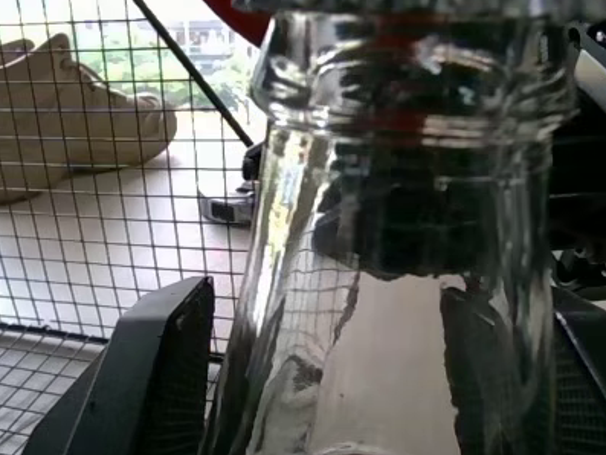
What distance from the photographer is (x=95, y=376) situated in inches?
2.68

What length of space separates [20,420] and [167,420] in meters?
0.225

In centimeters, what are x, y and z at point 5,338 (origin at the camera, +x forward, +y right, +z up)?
(31.7, -16.0, -6.0)

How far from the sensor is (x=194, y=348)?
7.9 centimetres

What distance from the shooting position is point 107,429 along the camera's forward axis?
0.063m

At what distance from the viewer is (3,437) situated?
0.797 feet

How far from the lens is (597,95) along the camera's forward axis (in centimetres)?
11.3

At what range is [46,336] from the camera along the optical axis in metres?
0.315

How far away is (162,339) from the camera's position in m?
0.073

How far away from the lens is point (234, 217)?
1.492ft

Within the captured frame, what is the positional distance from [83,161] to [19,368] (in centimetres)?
30.6

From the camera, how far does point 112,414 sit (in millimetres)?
64

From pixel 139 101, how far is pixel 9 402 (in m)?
0.378

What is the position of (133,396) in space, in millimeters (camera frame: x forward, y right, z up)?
(66, -19, -19)

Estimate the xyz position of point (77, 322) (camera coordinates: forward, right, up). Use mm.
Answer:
(325, -123, -52)

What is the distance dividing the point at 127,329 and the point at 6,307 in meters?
0.306
